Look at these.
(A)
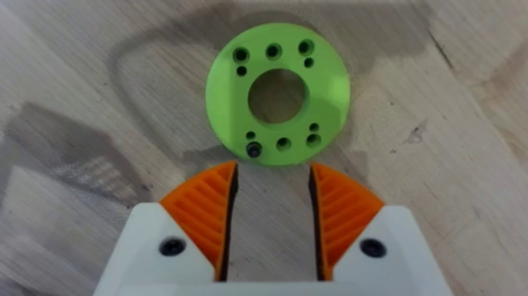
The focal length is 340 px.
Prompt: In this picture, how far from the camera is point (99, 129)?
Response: ~227 mm

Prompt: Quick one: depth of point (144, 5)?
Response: ~205 mm

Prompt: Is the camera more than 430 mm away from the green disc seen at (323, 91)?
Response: no

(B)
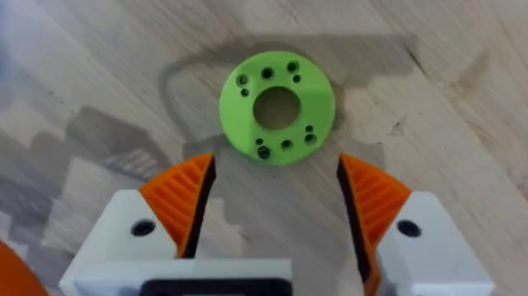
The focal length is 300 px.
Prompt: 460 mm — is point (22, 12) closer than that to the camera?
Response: yes

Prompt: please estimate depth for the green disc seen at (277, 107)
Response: ~248 mm

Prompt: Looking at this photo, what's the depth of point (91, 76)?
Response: ~236 mm

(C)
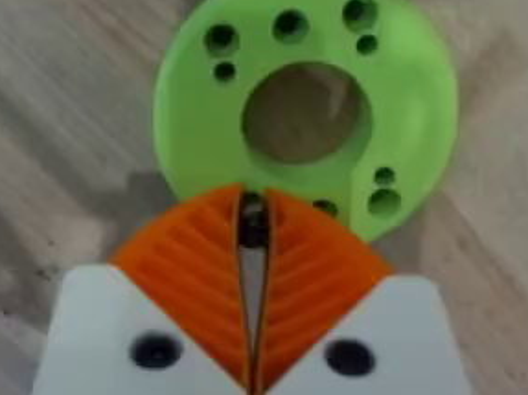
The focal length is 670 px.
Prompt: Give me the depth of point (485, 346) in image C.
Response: ~254 mm

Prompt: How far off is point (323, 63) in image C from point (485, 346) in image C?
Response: ~125 mm

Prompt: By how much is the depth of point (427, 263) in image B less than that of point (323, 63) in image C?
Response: 122 mm

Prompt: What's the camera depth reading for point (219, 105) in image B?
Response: ~247 mm

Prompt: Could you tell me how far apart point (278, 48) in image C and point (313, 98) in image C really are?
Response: ~20 mm

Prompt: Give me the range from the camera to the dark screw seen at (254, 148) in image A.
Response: ~219 mm

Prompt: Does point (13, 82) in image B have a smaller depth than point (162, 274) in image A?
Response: no

